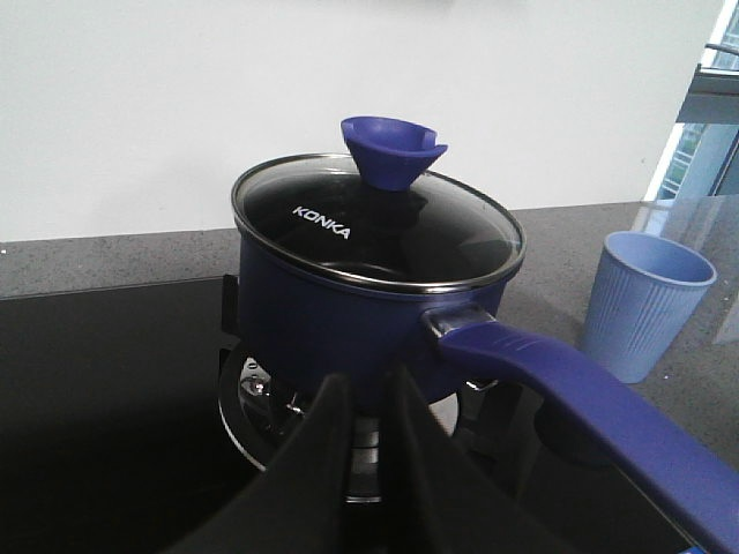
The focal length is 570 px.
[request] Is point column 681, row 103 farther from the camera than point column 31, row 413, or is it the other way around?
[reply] point column 681, row 103
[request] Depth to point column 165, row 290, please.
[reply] ~47.7 centimeters
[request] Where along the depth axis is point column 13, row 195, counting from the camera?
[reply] ~48.4 centimeters
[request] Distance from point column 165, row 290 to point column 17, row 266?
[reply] ~12.2 centimeters
